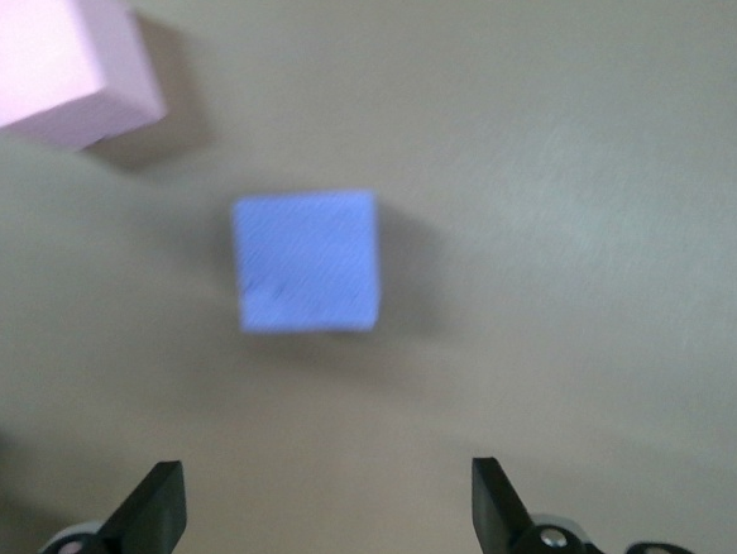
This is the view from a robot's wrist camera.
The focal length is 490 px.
(1) Between the surface at (641,547) and the purple block at (306,262), what's the distance in cm? Round it. Just the number.
Solution: 16
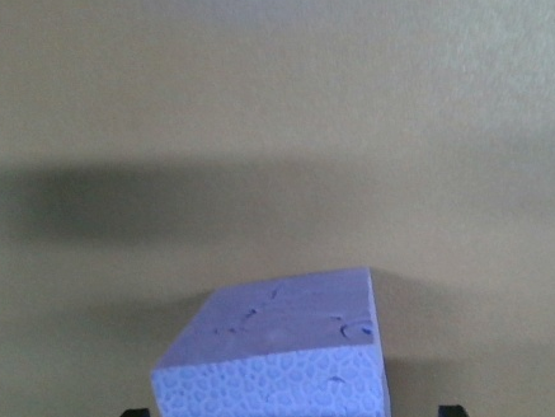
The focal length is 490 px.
(2) Between the surface at (208,115) and the surface at (376,370), what's the distance in cm? Round it. Just the number.
Solution: 11
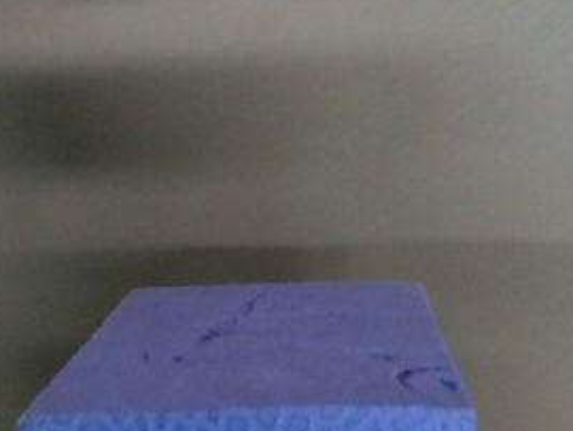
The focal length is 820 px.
(3) Between the surface at (81,207) and the surface at (196,257), what's the distance in cm? Round it. Just the number.
Solution: 4
